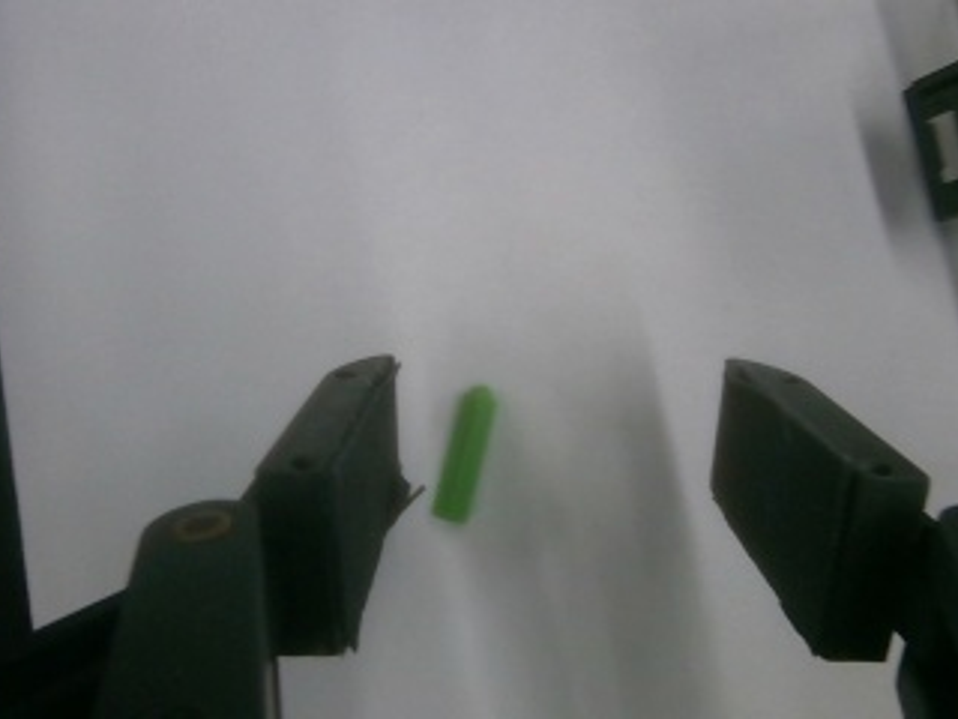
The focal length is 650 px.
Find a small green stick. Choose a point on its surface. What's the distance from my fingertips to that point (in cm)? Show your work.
Where the fingertips would meet: pixel (550, 397), depth ~ 11.2 cm
Small green stick: pixel (465, 453), depth ~ 12.1 cm
Forward = object depth - fingertip depth = 12.1 - 11.2 = 0.9 cm
Right of the fingertips ~ -1.5 cm
Down from the fingertips ~ 1.1 cm
Distance = sqrt(forward**2 + right**2 + down**2) = sqrt(0.9**2 + (-1.5)**2 + 1.1**2) = 2.1 cm
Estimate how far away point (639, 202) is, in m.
0.129
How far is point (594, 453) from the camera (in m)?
0.125
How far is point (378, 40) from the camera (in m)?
0.131
